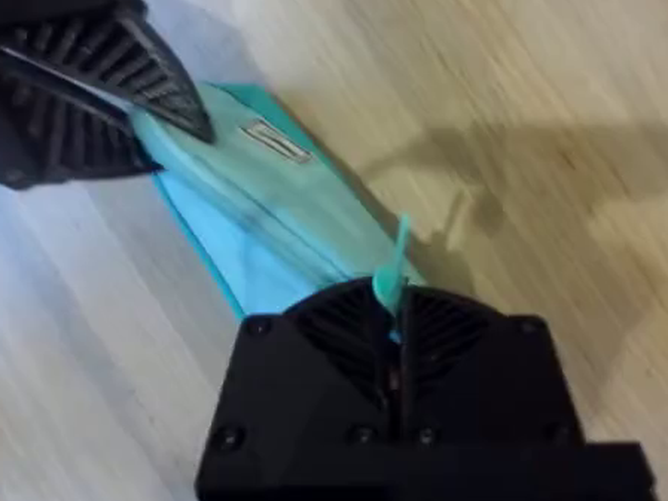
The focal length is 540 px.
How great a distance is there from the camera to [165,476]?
1.139 feet

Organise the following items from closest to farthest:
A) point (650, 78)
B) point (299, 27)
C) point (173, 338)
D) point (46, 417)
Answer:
1. point (650, 78)
2. point (299, 27)
3. point (173, 338)
4. point (46, 417)

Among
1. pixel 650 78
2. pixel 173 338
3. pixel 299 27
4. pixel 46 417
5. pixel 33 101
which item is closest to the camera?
pixel 33 101

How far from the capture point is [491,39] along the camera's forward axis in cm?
26.5

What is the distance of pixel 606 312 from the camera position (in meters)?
0.270

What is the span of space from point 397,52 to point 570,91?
8.9 cm

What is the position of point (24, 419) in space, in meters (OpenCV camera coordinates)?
(-0.193, 0.107, 0.365)

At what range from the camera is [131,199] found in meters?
0.325

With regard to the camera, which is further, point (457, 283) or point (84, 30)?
point (457, 283)

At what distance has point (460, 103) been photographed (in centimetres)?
27.3

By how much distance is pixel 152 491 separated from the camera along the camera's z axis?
0.351m

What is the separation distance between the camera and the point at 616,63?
9.93 inches

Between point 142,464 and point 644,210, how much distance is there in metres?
0.325

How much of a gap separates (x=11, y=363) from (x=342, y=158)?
0.247 meters

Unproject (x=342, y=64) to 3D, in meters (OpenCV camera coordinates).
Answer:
(0.005, -0.097, 0.285)

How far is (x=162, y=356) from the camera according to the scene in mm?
335

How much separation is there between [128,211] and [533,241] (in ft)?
0.746

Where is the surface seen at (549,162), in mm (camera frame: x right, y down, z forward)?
(109, -45, 266)

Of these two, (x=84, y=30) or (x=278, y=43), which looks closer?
(x=84, y=30)

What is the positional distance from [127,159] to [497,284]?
0.609 ft

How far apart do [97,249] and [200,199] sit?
12.9cm

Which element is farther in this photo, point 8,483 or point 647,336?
point 8,483

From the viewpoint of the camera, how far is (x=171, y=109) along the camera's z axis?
22.7 centimetres
